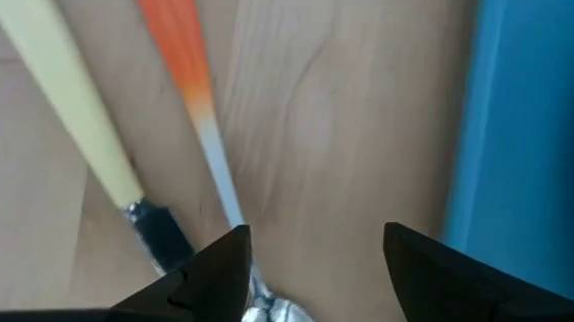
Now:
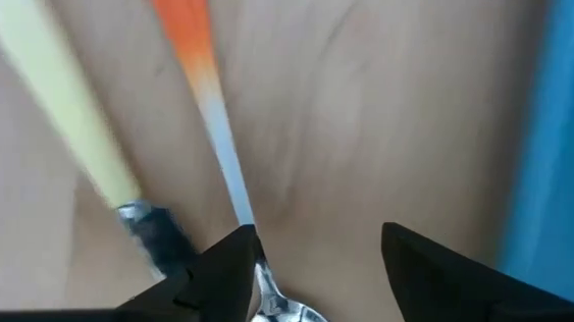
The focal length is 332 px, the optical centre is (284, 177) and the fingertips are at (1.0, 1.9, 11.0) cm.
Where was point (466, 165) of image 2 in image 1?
[414, 175]
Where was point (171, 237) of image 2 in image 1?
[171, 234]
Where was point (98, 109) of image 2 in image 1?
[109, 124]
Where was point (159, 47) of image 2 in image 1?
[161, 74]
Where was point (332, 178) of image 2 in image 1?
[308, 186]
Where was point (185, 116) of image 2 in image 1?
[182, 131]
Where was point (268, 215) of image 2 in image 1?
[254, 217]
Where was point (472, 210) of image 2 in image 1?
[420, 212]
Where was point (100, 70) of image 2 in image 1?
[109, 90]
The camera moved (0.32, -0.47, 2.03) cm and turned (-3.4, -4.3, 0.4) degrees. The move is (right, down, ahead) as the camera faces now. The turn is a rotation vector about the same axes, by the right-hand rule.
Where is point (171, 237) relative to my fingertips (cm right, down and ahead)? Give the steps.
Same point in image 1: (171, 234)
Lens distortion: small
With the camera's turn undone = (171, 234) rotated by (3.4, 4.3, -0.4) degrees = (199, 214)
Parallax in x = 199 − 171 = 28 px
Pixels from centre = 199 − 284 = -85 px
Depth = (focal length × move right − pixels from centre × move ahead) ÷ parallax = (332 × 0.32 − (-85) × 2.03) ÷ 28 = (106.24 − (-172.55)) ÷ 28 = 278.79 ÷ 28 = 10.0 cm
Right of the camera = (x − centre x) × depth ÷ focal length = (171 − 284) × 10.0 ÷ 332 = -3.4 cm
Down from the camera = (y − centre y) × depth ÷ focal length = (237 − 177) × 10.0 ÷ 332 = 1.8 cm
Offset = (right, down, depth) − fingertips = (-3.4, 1.8, 10.0) − (1.0, 1.9, 11.0) = (-4.4, -0.1, -1.0) cm
Would the fingertips close on that exact spot? maybe
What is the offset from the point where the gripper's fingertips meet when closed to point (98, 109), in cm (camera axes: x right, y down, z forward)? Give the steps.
Same point in image 1: (109, 124)
Lens distortion: small
With the camera's turn undone = (109, 124) rotated by (3.4, 4.3, -0.4) degrees = (138, 107)
Parallax in x = 138 − 98 = 40 px
Pixels from centre = 138 − 284 = -146 px
Depth = (focal length × move right − pixels from centre × move ahead) ÷ parallax = (332 × 0.32 − (-146) × 2.03) ÷ 40 = (106.24 − (-296.38)) ÷ 40 = 402.62 ÷ 40 = 10.1 cm
Right of the camera = (x − centre x) × depth ÷ focal length = (98 − 284) × 10.1 ÷ 332 = -5.7 cm
Down from the camera = (y − centre y) × depth ÷ focal length = (109 − 177) × 10.1 ÷ 332 = -2.1 cm
Offset = (right, down, depth) − fingertips = (-5.7, -2.1, 10.1) − (1.0, 1.9, 11.0) = (-6.7, -4.0, -0.9) cm
Would the fingertips close on that exact spot? no
